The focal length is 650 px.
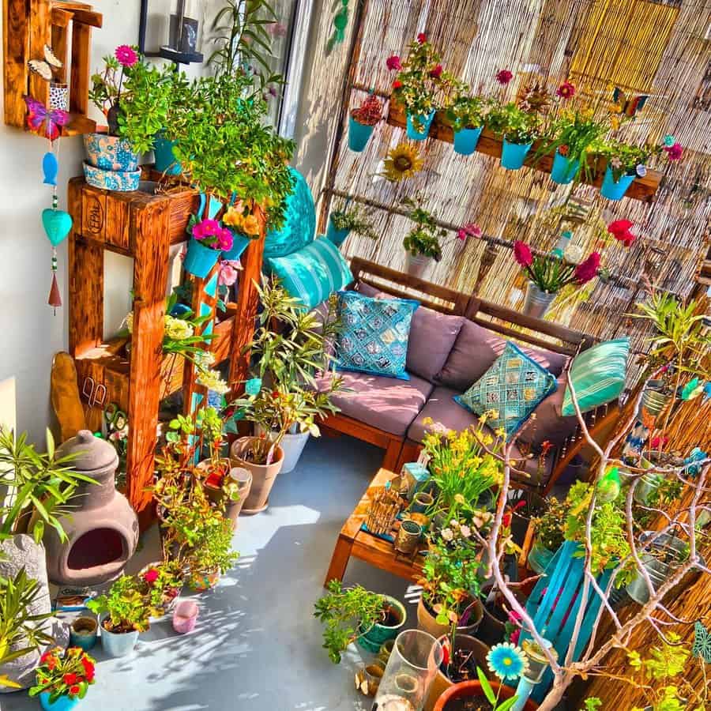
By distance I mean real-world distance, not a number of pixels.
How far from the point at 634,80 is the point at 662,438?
2321 millimetres

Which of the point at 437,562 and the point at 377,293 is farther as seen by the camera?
the point at 377,293

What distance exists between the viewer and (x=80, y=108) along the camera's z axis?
78.7 inches

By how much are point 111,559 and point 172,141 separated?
60.4 inches

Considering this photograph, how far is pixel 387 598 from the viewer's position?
8.52ft

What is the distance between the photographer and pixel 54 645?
2.13 metres

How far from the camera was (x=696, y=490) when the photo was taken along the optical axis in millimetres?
1432

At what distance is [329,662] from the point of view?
250 centimetres

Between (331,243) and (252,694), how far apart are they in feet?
8.11

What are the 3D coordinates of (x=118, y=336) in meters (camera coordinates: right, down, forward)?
(-0.96, -0.07, 2.63)

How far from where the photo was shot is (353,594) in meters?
2.50

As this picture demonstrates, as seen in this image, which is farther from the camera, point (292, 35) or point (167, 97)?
point (292, 35)

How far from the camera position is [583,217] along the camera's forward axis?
4.00 metres

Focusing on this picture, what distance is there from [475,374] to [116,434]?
2079mm

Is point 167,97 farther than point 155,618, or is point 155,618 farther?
point 155,618

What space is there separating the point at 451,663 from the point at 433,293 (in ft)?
7.59

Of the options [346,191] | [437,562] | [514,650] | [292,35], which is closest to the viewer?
[514,650]

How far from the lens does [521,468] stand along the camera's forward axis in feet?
10.6

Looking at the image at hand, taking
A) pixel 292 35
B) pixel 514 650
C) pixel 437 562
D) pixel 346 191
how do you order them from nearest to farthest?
pixel 514 650 < pixel 437 562 < pixel 292 35 < pixel 346 191

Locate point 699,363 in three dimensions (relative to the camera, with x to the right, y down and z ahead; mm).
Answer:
(1259, 30, 2389)

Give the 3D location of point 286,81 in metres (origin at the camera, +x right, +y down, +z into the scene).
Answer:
(-0.36, -1.42, 3.39)

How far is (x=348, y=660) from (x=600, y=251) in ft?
9.24

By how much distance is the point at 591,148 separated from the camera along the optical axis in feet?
11.0
